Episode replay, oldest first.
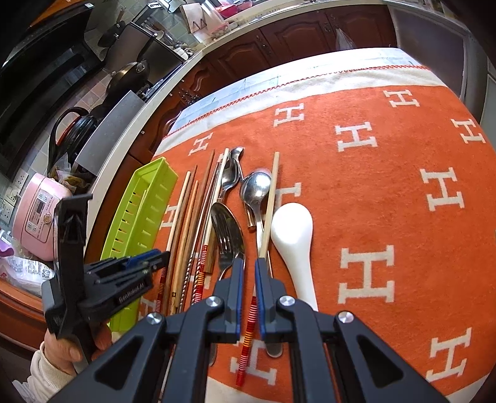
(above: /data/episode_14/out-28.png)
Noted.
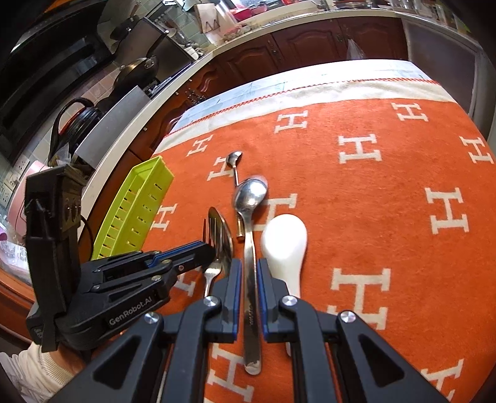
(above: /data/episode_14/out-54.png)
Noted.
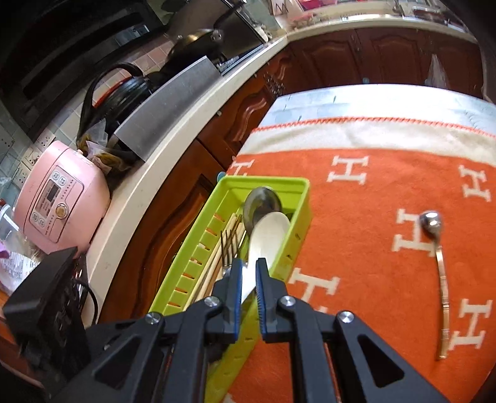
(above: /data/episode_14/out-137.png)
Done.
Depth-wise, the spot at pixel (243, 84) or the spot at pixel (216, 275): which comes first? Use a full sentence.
Between the spot at pixel (216, 275) and the spot at pixel (243, 84), the nearer to the camera turns out to be the spot at pixel (216, 275).
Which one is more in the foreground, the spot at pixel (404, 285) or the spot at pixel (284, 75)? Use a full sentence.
Between the spot at pixel (404, 285) and the spot at pixel (284, 75), the one that comes first in depth is the spot at pixel (404, 285).
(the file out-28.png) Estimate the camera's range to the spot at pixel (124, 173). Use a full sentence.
The spot at pixel (124, 173) is at a depth of 18.6 inches.
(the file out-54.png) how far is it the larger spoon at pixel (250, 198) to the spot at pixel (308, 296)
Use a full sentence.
The segment joining the larger spoon at pixel (250, 198) and the spot at pixel (308, 296) has a length of 4.3 inches.
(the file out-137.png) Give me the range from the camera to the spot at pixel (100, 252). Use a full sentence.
Looking through the camera, the spot at pixel (100, 252) is about 8.9 inches away.
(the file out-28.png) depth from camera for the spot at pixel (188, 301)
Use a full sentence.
From where the picture was taken, the spot at pixel (188, 301) is about 7.4 inches away.
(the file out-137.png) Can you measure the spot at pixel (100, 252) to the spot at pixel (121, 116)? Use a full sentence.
A straight line from the spot at pixel (100, 252) to the spot at pixel (121, 116) would be 13.9 inches long.
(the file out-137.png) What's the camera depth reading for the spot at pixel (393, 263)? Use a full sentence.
The depth at the spot at pixel (393, 263) is 4.9 inches.
